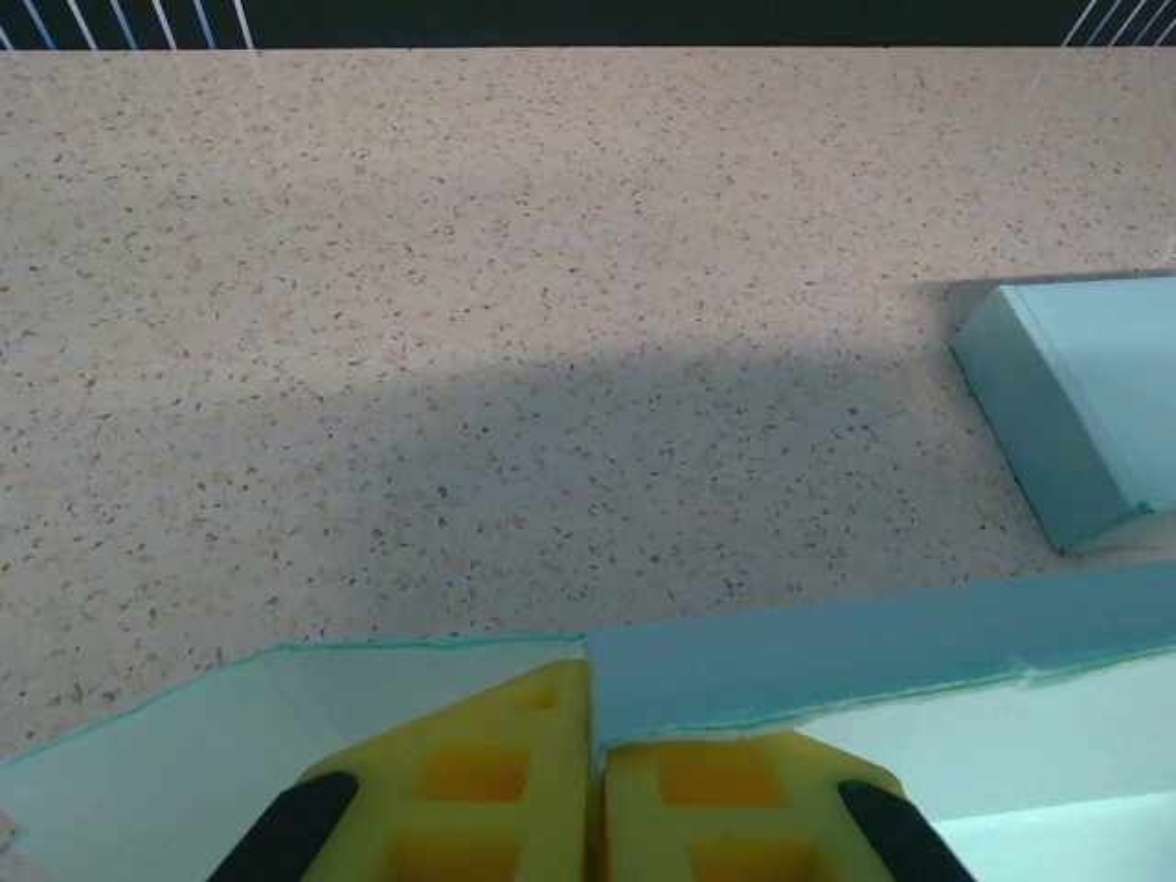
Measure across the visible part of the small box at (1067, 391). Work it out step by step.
True size ≈ 10.8 cm
Edges: (1062, 284), (1075, 552)
Size in the image = √((1075 - 1062)² + (552 - 284)²) = 268 px
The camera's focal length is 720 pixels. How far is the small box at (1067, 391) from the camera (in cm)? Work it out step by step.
Distance from the camera = focal length × true size / size in the image = 720 × 10.8 / 268 = 29.0 cm
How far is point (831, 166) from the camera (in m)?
0.38
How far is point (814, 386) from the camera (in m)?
0.30
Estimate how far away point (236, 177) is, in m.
0.32
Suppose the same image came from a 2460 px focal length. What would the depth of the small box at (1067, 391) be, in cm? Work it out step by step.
Distance from the camera = focal length × true size / size in the image = 2460 × 10.8 / 268 = 99.1 cm
